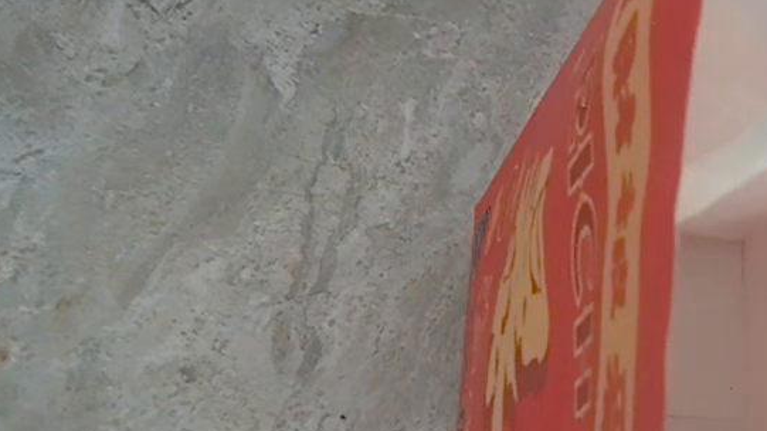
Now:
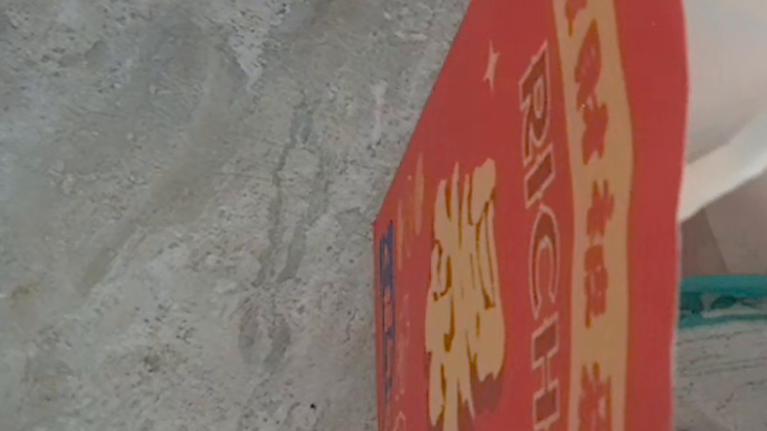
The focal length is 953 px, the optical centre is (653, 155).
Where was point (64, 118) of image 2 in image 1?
[106, 136]
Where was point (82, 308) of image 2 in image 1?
[122, 320]
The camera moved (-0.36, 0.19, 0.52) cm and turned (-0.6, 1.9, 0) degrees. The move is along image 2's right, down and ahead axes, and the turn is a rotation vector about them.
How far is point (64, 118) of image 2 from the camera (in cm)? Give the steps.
Match in image 1: (106, 136)
Lens distortion: small
Corrected for the turn = (106, 136) rotated by (0.6, -1.9, 0) degrees = (63, 126)
Parallax in y = 126 - 118 = 8 px, too small to triangulate
Depth ≈ 35.8 cm
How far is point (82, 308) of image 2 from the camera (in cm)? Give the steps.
Match in image 1: (122, 320)
Lens distortion: small, but non-square pixels can throw off triangulation
Depth ≈ 33.7 cm
